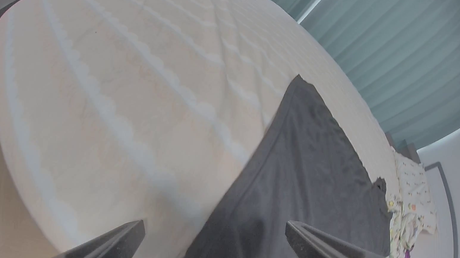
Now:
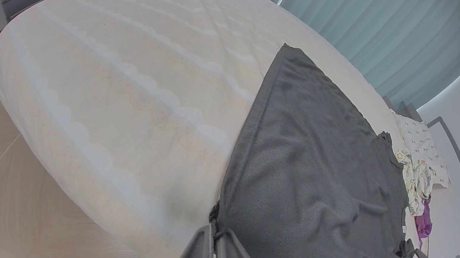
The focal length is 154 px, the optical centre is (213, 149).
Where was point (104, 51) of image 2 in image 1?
[84, 74]
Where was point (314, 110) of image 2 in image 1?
[311, 169]
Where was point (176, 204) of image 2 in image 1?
out of view
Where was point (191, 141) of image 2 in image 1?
[160, 214]
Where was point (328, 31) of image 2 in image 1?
[344, 58]
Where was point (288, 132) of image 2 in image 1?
[274, 203]
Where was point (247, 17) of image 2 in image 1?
[262, 37]
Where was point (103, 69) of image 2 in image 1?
[78, 103]
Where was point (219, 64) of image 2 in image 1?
[214, 105]
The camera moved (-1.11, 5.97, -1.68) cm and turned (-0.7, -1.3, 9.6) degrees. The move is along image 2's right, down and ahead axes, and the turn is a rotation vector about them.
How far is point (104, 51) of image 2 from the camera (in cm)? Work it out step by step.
In image 1: (84, 74)
Lens distortion: too large to triangulate
Estimated depth ≈ 13.6 cm
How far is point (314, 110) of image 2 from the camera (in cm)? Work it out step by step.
In image 1: (311, 169)
Lens distortion: too large to triangulate
Estimated depth ≈ 20.2 cm
